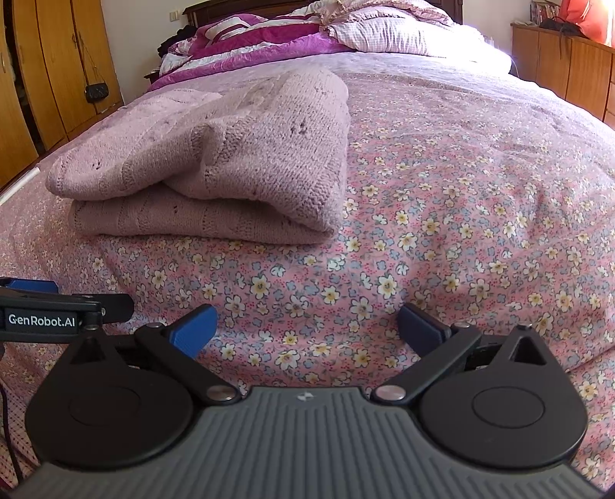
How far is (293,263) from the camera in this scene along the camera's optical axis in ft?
0.585

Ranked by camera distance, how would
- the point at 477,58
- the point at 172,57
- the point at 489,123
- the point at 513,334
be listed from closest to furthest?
the point at 513,334
the point at 489,123
the point at 477,58
the point at 172,57

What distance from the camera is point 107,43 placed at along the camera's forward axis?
1.703m

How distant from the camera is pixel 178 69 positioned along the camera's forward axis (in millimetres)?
1384

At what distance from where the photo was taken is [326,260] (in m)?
0.177

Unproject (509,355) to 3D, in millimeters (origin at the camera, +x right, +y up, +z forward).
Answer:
(58, -33, 62)

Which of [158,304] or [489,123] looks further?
[489,123]

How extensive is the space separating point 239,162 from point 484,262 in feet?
0.531

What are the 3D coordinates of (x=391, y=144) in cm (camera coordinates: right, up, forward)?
(7.5, 8.6, 23.9)

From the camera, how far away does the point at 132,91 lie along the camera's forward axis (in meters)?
2.098

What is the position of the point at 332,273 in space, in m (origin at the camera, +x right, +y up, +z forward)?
(0.016, -0.020, 0.174)

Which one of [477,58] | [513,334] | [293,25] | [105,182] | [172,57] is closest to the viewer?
[513,334]

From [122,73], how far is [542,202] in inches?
120.70

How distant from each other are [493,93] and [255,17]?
5.971 ft

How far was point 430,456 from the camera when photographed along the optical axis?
3.7 centimetres

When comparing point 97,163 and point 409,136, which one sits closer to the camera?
point 97,163

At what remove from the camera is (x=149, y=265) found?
0.188m

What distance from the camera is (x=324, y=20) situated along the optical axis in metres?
1.264

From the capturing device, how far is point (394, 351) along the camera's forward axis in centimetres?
15.2

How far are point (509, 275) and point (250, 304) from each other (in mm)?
167

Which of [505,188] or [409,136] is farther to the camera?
[409,136]

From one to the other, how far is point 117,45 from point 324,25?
2045mm

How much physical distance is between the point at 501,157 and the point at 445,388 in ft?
0.824
